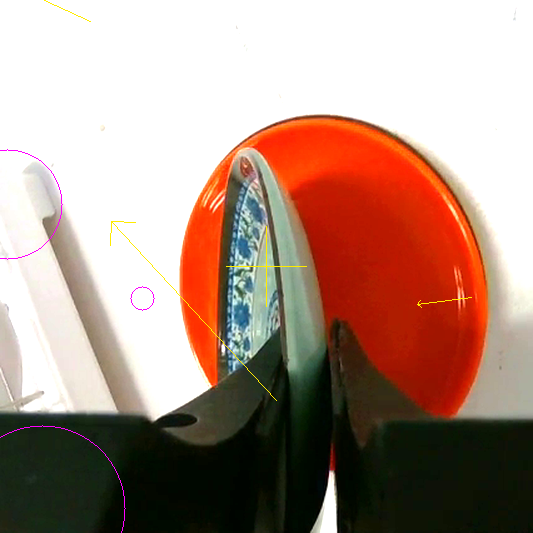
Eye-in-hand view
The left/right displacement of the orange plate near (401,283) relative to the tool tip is 1.2 inches to the right.
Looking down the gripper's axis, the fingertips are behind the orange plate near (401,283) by 1.7 inches.
